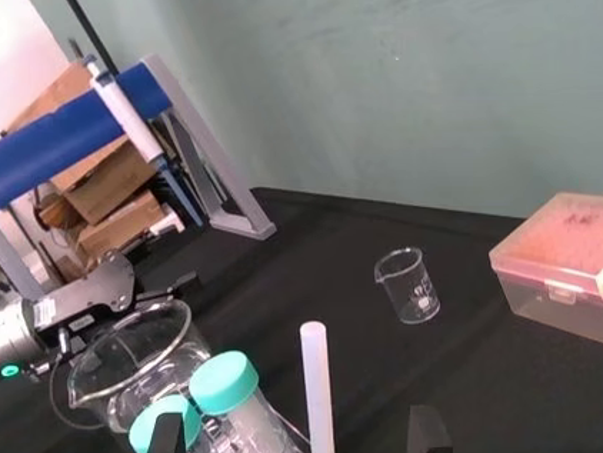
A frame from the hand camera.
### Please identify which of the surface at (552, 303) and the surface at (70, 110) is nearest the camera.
Of the surface at (552, 303) and the surface at (70, 110), the camera is closer to the surface at (552, 303).

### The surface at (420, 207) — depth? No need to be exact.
In this image, the depth of the surface at (420, 207) is roughly 635 mm.

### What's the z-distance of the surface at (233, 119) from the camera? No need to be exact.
From the lens, the surface at (233, 119) is about 1581 mm away.

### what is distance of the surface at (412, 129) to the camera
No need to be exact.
Along the camera's viewing axis, the surface at (412, 129) is 1020 mm out.

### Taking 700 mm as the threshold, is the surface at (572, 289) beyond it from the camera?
No.

